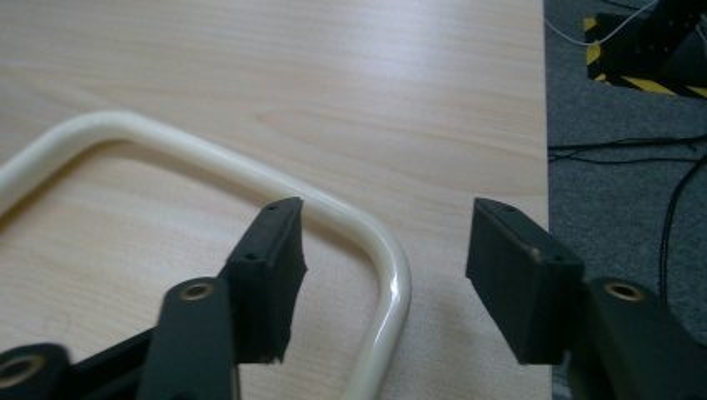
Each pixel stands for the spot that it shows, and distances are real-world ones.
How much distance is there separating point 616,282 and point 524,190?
8.1 cm

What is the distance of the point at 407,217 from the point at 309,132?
0.060 metres

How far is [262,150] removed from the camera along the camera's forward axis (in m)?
0.159

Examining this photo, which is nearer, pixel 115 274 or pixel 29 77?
pixel 115 274

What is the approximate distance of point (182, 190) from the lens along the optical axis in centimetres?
14.9

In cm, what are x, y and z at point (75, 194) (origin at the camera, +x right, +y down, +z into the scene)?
(-11.5, -0.2, 15.0)

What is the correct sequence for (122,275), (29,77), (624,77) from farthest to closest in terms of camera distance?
(624,77) > (29,77) > (122,275)

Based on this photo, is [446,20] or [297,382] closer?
[297,382]

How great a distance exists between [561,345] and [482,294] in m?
0.022

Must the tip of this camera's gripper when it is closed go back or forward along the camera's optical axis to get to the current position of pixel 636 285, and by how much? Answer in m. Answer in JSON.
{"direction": "back", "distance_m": 0.046}

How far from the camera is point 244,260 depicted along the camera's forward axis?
0.067 meters

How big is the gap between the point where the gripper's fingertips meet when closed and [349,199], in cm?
3.5

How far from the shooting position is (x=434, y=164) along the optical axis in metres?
0.152

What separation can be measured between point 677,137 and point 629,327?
1.313 m

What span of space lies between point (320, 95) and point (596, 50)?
1.383 m

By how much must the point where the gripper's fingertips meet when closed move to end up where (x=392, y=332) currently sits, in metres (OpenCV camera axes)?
(0.004, 0.036, 0.003)

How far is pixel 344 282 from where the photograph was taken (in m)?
0.126

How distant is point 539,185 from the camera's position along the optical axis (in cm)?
14.5

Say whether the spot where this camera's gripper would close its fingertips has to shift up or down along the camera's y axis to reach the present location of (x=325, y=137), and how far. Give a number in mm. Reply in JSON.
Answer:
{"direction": "up", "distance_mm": 34}

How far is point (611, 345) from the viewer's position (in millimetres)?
54

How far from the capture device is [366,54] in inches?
7.48

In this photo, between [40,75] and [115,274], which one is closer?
[115,274]

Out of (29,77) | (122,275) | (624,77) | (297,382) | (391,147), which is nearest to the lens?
(297,382)

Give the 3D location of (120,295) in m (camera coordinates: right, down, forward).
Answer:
(-0.082, 0.034, 0.127)

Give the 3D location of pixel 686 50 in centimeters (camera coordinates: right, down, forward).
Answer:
(103.8, -46.5, 112.5)

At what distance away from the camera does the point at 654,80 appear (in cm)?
112.5

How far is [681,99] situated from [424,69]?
1.337 metres
